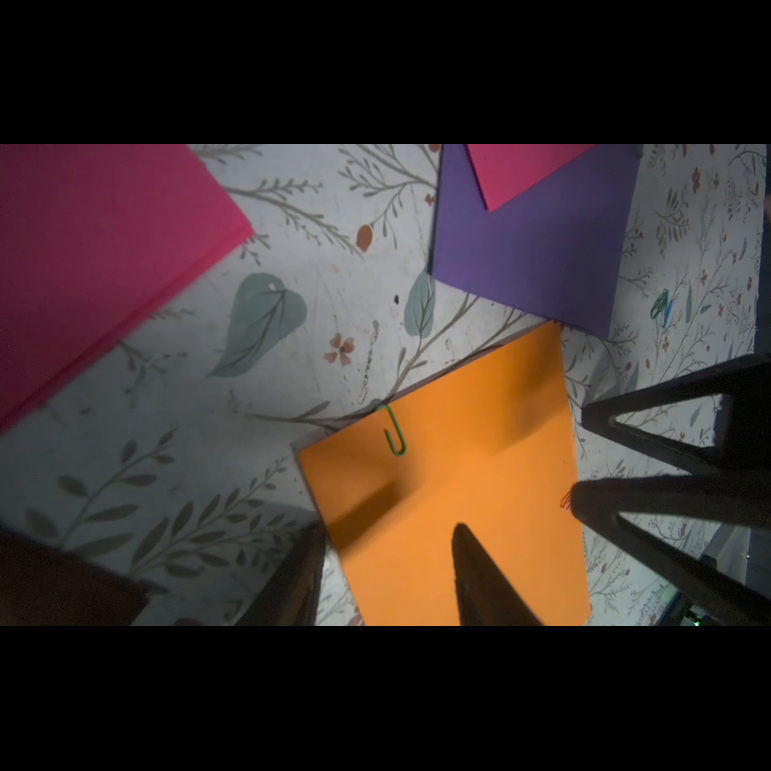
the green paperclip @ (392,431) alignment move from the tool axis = 0 cm right, 2 cm up
